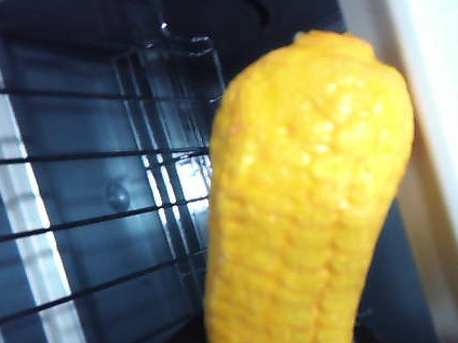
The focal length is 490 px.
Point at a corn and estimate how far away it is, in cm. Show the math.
Pixel: (298, 263)
Edges: (207, 257), (369, 265)
Size in the image = sqrt((369 - 207)**2 + (265 - 257)**2) = 162 px
Physical size ~ 3.1 cm
Distance from the camera = focal length * physical size / size in the image = 490 * 3.1 / 162 = 9.4 cm
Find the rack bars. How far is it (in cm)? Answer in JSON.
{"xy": [42, 230], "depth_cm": 21.8}
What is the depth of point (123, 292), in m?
0.26
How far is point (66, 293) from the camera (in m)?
0.23
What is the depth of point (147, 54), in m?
0.28
